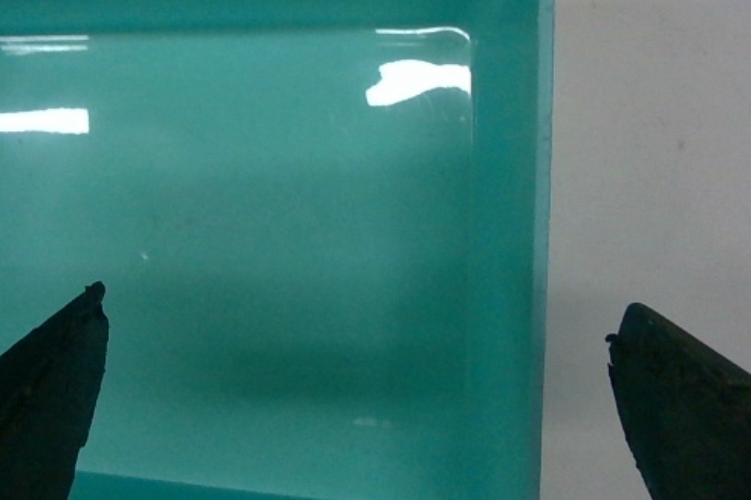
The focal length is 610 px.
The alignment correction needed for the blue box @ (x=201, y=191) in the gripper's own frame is 6cm to the left and 8cm down.
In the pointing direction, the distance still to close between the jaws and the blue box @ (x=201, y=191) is 16cm.
